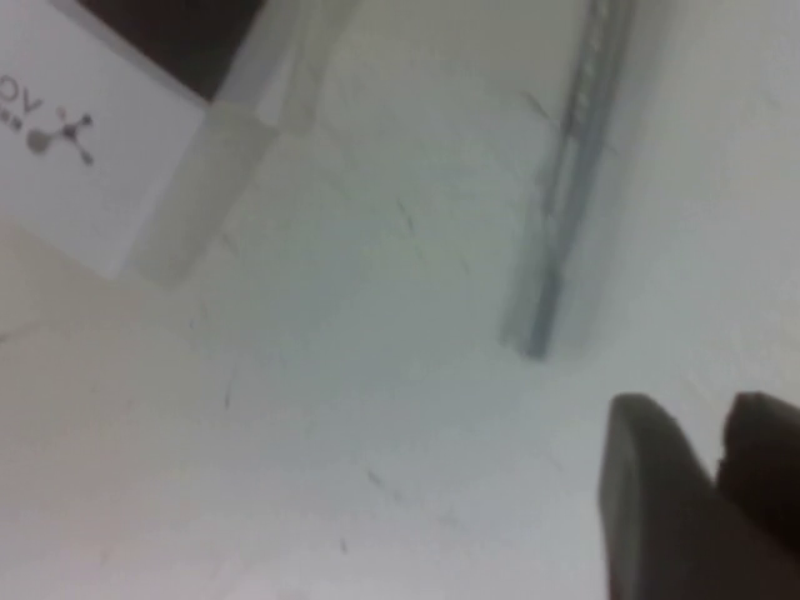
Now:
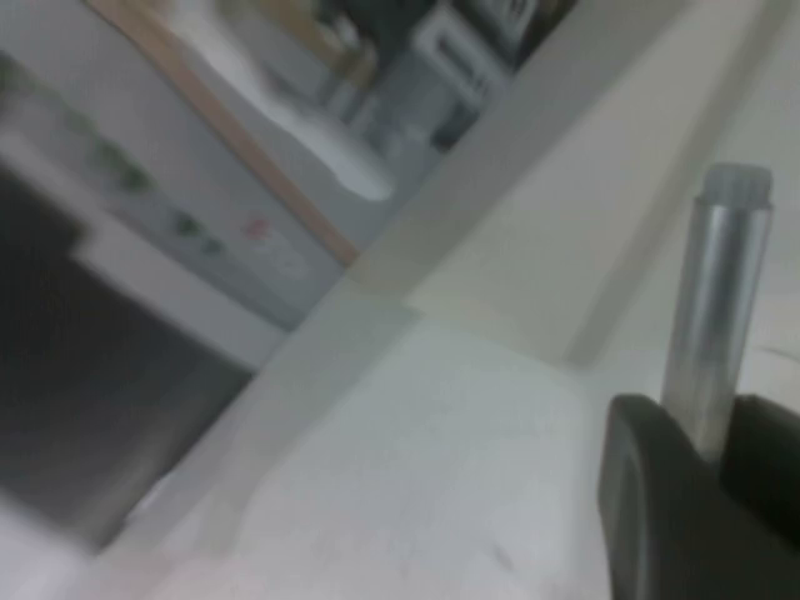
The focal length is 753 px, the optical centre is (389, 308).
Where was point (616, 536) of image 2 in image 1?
on the gripper
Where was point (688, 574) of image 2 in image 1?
on the gripper
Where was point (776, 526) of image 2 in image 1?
on the gripper
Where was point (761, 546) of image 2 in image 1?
on the gripper
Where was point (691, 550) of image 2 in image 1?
on the gripper
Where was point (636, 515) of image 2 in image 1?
on the gripper
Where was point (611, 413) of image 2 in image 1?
on the gripper
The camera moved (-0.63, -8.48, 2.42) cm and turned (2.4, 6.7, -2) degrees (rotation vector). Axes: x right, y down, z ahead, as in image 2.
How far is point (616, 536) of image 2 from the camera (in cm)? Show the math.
In image 1: it moves with the camera, so can't triangulate
Depth ≈ 10.6 cm
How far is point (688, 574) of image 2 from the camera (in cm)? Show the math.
In image 1: it moves with the camera, so can't triangulate
Depth ≈ 6.6 cm
